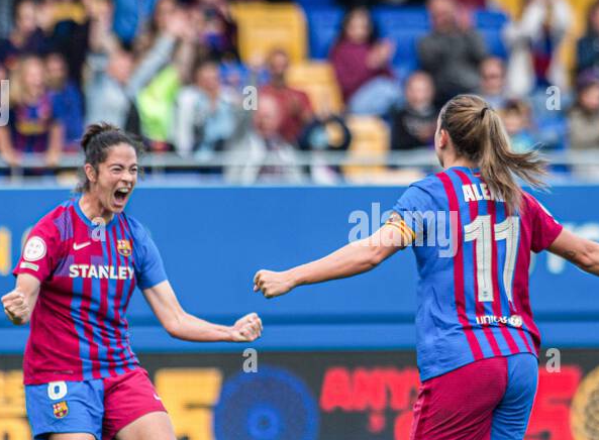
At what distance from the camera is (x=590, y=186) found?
14484mm

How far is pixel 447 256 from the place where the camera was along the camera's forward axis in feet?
24.7

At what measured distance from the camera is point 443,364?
24.5 ft

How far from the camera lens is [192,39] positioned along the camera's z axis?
51.7 ft

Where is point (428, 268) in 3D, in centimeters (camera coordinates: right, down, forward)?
(49, 19, 755)

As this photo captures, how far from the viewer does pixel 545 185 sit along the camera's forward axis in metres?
7.79

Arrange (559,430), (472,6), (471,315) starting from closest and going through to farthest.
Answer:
1. (471,315)
2. (559,430)
3. (472,6)

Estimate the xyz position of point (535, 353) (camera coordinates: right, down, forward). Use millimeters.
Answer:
(903, 511, 7506)

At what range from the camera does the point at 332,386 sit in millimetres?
14181

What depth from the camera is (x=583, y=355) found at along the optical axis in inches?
563

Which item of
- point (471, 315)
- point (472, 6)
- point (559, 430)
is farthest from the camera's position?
point (472, 6)

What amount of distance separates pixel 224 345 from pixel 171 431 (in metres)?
5.38

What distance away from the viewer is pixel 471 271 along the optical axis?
755cm

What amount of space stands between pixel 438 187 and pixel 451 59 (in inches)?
340

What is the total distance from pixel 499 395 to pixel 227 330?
1.44 m

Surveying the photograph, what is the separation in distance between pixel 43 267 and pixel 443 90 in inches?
319

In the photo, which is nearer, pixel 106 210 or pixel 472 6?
pixel 106 210

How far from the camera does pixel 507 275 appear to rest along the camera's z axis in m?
7.62

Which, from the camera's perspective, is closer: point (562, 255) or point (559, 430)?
point (562, 255)

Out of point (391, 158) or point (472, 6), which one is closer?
point (391, 158)

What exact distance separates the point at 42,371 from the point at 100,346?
0.27m

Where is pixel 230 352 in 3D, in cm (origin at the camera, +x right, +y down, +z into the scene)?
(-49, 95, 1407)

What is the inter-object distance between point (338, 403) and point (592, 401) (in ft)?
6.03
